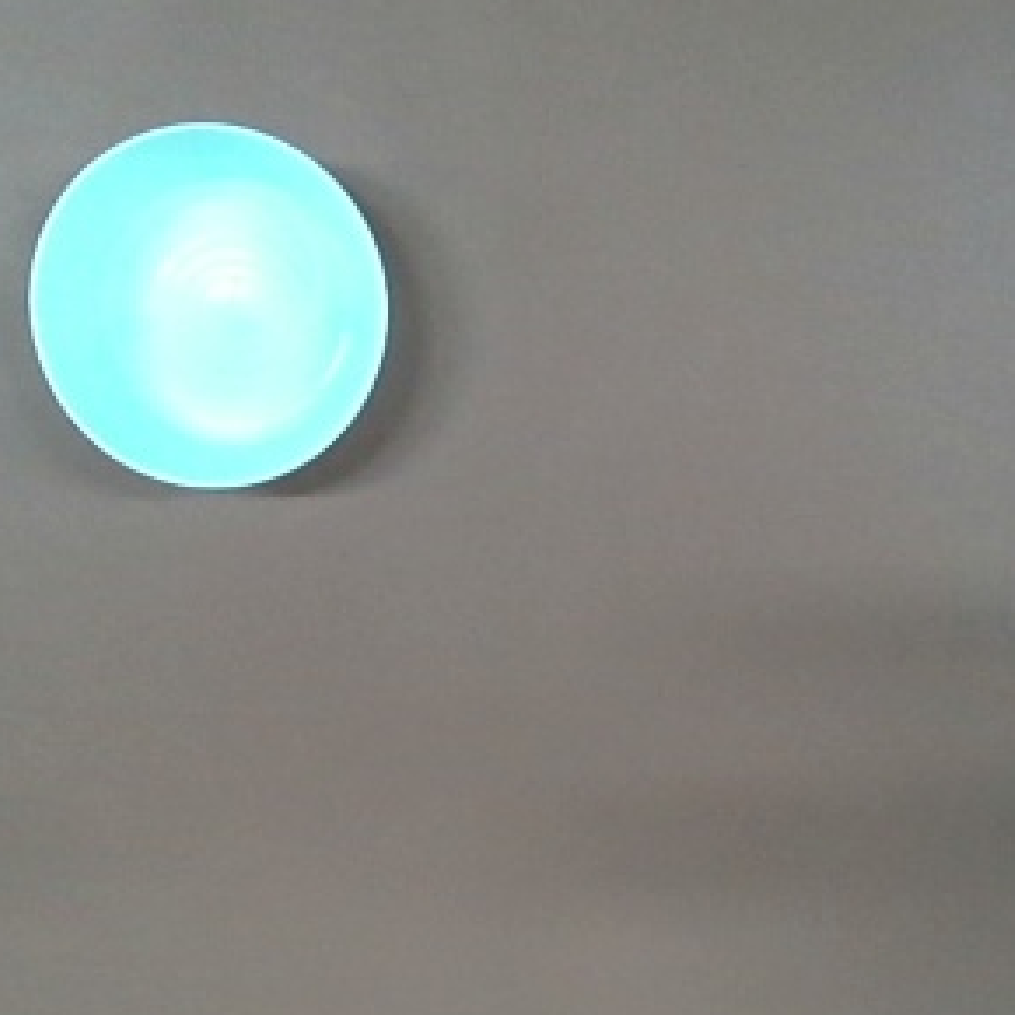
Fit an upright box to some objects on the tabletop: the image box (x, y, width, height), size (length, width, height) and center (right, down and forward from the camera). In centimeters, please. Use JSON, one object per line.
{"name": "light blue bowl", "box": [28, 122, 360, 368], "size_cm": [12.1, 11.6, 3.2], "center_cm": [-10.3, -6.9, 48.4]}

